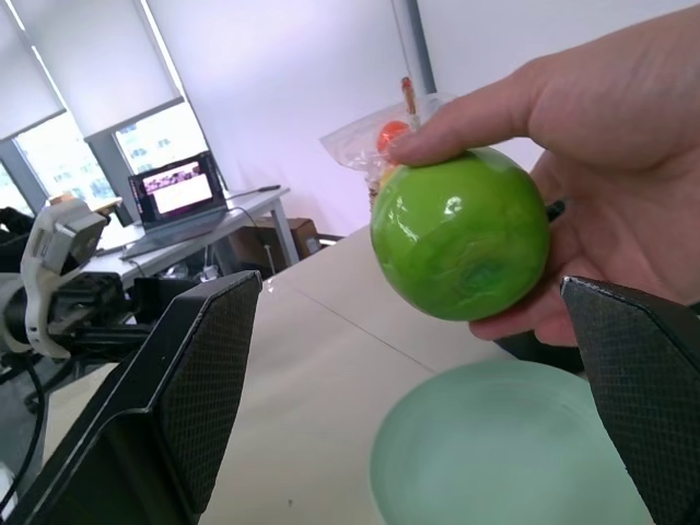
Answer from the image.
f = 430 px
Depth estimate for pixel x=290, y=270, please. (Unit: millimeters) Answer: 813 millimeters
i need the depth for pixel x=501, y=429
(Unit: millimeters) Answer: 346 millimeters
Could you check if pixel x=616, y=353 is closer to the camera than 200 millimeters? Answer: Yep
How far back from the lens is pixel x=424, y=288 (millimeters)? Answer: 166 millimeters
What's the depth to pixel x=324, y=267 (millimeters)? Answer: 774 millimeters
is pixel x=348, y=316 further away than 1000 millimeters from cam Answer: Nope
